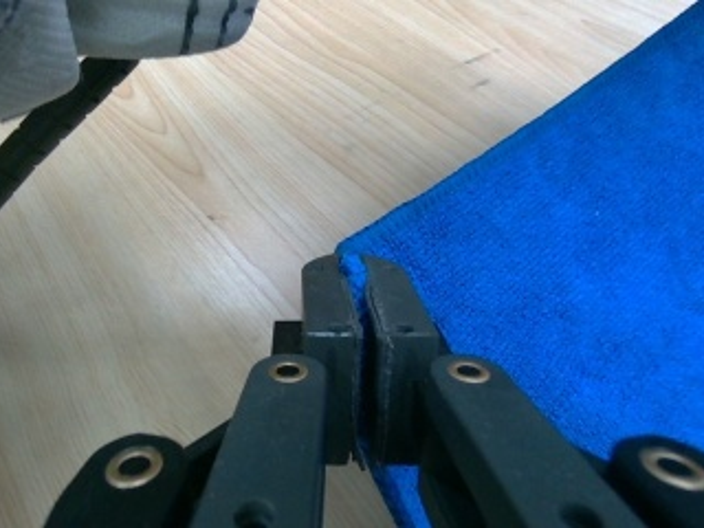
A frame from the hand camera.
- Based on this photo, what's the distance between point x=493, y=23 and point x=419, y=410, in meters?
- About 0.332 m
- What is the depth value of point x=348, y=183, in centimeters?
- About 23.2 cm
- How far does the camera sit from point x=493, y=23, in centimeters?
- About 33.6 cm
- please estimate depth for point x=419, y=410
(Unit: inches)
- About 3.0 in
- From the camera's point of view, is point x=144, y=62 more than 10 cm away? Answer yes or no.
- Yes
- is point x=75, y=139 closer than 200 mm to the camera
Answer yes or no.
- No
